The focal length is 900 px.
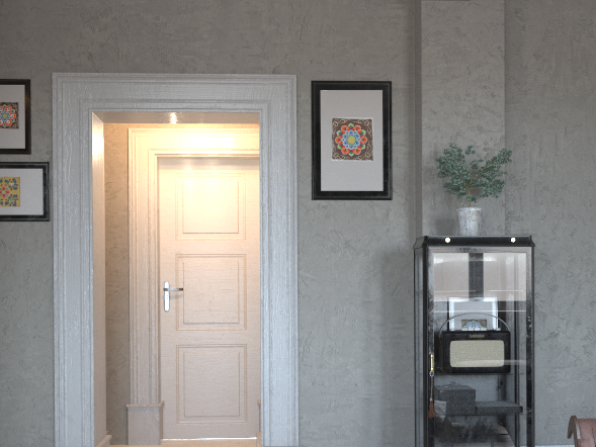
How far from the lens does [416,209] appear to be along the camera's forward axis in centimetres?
509

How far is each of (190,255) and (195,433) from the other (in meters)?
1.39

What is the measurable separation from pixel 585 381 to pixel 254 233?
291 cm

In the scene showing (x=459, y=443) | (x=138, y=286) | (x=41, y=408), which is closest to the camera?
(x=459, y=443)

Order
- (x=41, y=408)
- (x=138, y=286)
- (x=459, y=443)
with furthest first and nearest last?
(x=138, y=286) > (x=41, y=408) > (x=459, y=443)

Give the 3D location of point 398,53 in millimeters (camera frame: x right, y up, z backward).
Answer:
(571, 966, -5169)

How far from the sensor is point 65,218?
5.01 m

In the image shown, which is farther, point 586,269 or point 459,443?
point 586,269

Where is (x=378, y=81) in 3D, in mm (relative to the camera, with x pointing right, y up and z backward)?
(460, 802, -5140)

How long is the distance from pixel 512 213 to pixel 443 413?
1.33 metres

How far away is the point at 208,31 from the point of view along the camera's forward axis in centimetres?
513

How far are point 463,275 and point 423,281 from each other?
0.21m

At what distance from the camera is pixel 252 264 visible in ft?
23.1

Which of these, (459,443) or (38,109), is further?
(38,109)

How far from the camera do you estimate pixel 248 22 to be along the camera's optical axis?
5141 mm

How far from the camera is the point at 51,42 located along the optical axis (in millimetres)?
5084

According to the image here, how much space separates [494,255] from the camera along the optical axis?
4.49m

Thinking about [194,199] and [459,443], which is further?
[194,199]

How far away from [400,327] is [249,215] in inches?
90.3

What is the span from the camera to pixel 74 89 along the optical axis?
506 centimetres

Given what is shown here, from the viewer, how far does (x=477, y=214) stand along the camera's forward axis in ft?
15.1

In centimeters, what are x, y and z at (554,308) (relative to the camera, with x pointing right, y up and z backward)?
(148, -49, -512)

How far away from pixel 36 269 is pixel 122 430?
85.7 inches
